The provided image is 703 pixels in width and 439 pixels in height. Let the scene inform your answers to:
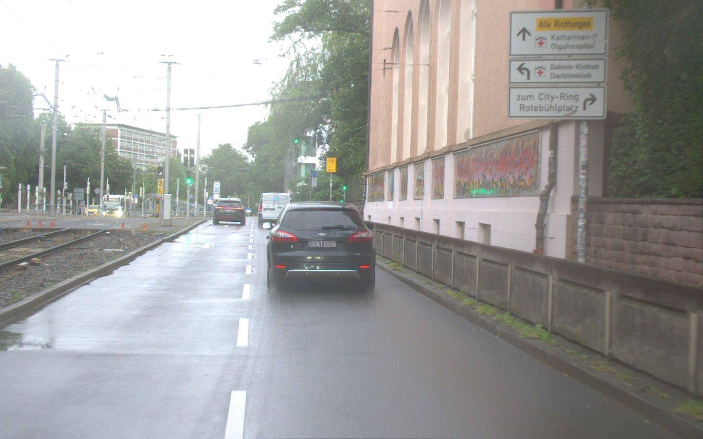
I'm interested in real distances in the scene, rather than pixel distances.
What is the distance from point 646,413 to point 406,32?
40.7 meters

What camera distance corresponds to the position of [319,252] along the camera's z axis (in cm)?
1951

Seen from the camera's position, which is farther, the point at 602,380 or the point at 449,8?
the point at 449,8

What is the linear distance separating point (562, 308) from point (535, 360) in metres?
0.94

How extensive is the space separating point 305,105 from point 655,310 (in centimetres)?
6543

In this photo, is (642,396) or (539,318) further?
(539,318)

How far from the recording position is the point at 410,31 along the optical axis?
46672 millimetres

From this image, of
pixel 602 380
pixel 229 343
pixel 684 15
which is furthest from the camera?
pixel 684 15

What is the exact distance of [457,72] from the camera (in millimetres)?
37267

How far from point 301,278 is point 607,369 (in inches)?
383

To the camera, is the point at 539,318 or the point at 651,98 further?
the point at 651,98

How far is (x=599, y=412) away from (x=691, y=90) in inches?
302

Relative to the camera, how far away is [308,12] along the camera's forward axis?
67.4 meters

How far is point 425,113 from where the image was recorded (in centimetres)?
4175

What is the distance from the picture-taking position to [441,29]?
135 feet

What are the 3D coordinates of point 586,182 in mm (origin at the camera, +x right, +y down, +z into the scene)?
(3870, -532, 20515)

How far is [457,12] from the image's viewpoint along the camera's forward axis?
1461 inches

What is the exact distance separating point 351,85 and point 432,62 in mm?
24515

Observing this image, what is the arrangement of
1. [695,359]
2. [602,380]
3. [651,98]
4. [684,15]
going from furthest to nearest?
[651,98] > [684,15] > [602,380] > [695,359]

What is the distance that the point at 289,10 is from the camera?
221 feet

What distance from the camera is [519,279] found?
15.3 metres

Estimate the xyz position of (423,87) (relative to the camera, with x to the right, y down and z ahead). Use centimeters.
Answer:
(268, -462, 4563)

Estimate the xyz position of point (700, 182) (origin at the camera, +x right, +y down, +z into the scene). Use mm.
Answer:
(4474, -419, 15978)
